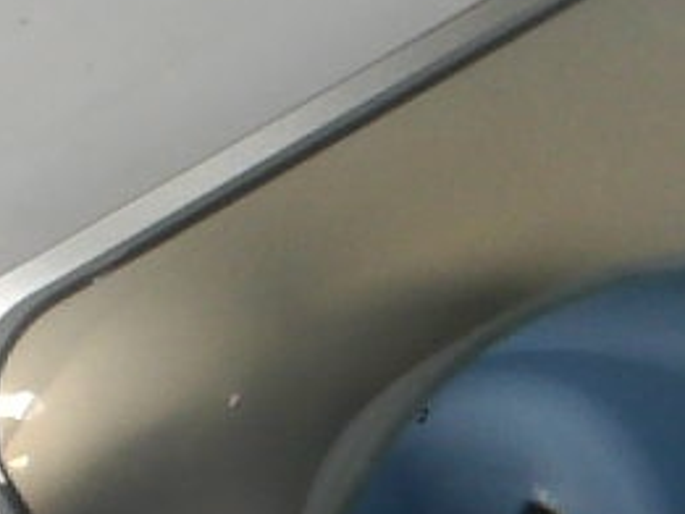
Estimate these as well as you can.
Prompt: What distance separates the spot at pixel (x=392, y=255) from the camera? In centimetres, please. Digits only.
Response: 18.9

Prompt: What distance separates the scale platform at (x=313, y=247) from the camera? In centimetres, please. Digits only.
Response: 18.8

Prompt: Quick one: depth of the spot at pixel (x=127, y=321)? In centimetres, please. Digits only.
Response: 18.5

Prompt: What's the distance to the spot at pixel (x=505, y=318) from the camera position? In centimetres, please. Digits only.
Response: 18.6

Prompt: how far is the scale platform at (x=313, y=247) from the spot at pixel (x=392, y=255) in real life
In centimetres, please. Digits only.
Response: 1.2

Prompt: Now find how far the spot at pixel (x=127, y=321) is from the spot at pixel (x=108, y=253). In centimetres, please. Digits only.
Response: 1.0

Prompt: Quick one: depth of the spot at pixel (x=224, y=478)? In centimetres, please. Digits only.
Response: 18.4

Prompt: Find the real distance, not the image one, between the spot at pixel (x=27, y=17) and the spot at pixel (x=505, y=318). In centimetres, please. Digits only.
Response: 9.9

